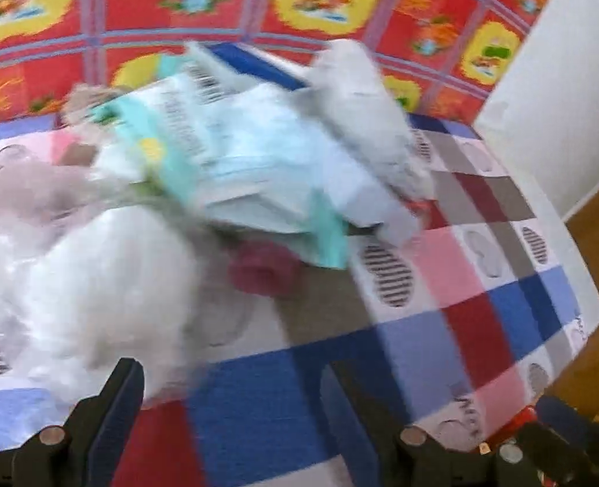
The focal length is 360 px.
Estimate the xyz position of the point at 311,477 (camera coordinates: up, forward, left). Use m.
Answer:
(-0.140, 0.182, -0.014)

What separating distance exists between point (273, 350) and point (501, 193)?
1.389 ft

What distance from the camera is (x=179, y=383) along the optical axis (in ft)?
0.627

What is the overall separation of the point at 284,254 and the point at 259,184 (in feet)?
0.166

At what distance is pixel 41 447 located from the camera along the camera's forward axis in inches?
2.15

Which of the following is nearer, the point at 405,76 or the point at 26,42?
the point at 26,42

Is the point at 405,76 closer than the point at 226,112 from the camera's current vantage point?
No

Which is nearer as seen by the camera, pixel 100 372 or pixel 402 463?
pixel 402 463

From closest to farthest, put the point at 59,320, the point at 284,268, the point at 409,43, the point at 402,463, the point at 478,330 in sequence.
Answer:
the point at 402,463
the point at 59,320
the point at 284,268
the point at 478,330
the point at 409,43

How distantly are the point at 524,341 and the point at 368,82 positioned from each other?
29.5 cm

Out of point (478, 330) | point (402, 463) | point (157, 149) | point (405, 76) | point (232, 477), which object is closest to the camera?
point (402, 463)

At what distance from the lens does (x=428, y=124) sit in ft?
1.588

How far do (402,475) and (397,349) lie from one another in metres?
0.197

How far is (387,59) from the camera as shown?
0.398m

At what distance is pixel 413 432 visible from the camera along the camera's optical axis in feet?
0.258

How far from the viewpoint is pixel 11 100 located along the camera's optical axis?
0.242 m

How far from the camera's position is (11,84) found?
23.0 cm

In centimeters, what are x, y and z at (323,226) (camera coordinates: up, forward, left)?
(1.0, 22.6, -1.5)

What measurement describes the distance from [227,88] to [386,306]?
8.49 inches

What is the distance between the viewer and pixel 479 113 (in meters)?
0.548

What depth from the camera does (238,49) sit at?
0.945 feet

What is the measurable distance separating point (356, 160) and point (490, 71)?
1.375ft

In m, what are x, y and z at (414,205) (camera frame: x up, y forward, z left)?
(0.035, 0.313, -0.106)
